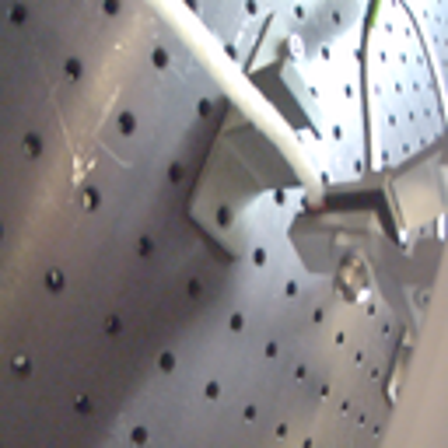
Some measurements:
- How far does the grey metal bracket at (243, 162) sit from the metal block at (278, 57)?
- About 0.046 m, straight-line.
